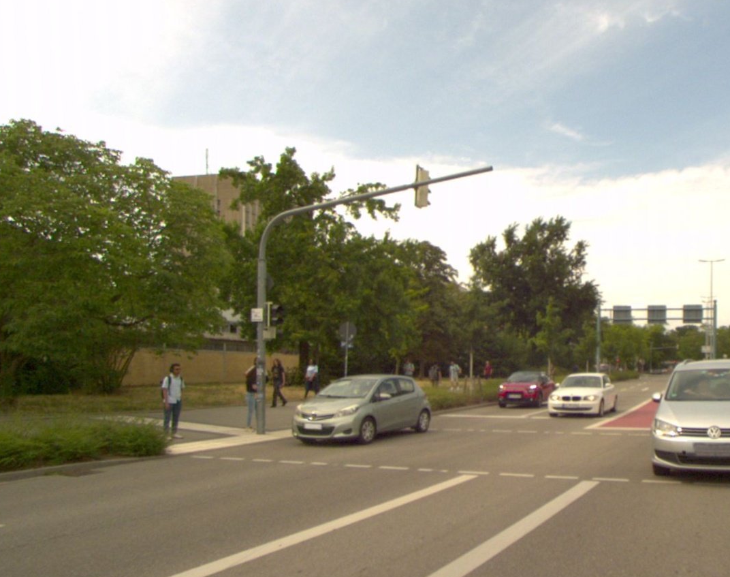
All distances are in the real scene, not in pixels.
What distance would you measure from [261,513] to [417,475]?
9.46 feet

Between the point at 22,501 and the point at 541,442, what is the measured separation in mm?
9175

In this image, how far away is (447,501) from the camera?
7.71 meters

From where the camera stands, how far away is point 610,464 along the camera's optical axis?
383 inches

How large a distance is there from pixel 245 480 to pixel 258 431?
6159 mm

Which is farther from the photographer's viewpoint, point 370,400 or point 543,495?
point 370,400

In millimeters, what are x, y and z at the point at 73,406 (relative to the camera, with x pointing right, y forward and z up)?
(-8754, 22096, -3872)

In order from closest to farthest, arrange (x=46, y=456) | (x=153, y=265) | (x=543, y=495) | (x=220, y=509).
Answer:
(x=543, y=495), (x=220, y=509), (x=46, y=456), (x=153, y=265)

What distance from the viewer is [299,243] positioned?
1247 inches

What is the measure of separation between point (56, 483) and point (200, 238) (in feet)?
29.4

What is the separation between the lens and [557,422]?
1747cm

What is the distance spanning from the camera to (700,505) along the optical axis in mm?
6415

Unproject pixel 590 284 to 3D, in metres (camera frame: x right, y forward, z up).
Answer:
(25.60, 67.14, 0.75)

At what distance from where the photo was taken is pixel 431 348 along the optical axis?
4837cm

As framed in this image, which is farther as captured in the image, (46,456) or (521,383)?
(521,383)

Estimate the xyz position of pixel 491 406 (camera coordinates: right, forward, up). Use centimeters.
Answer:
(539, 2530, -489)

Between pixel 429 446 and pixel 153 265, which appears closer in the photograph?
pixel 429 446

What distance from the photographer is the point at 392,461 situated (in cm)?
1141

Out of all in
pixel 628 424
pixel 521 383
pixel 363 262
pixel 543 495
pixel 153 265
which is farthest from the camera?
pixel 363 262

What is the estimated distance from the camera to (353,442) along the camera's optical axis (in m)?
12.9

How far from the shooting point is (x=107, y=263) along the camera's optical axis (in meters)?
16.5

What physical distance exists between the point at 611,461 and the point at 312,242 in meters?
24.0

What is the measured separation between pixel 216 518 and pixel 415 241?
89.8 ft
